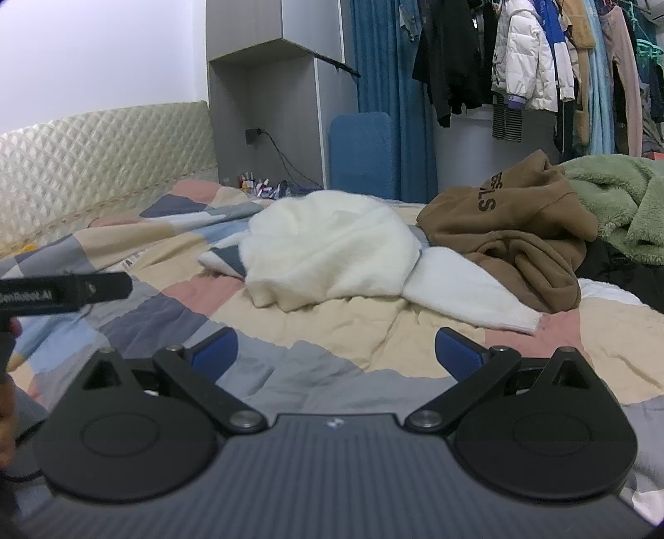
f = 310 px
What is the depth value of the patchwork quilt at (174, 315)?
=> 47.7 cm.
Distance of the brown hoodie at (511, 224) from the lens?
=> 52.3 cm.
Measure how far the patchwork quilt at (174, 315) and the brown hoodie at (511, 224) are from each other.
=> 63.8 cm.
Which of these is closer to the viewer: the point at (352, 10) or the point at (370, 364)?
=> The point at (370, 364).
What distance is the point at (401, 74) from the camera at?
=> 201.1 cm.
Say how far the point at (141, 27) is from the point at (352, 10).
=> 167.5 cm.
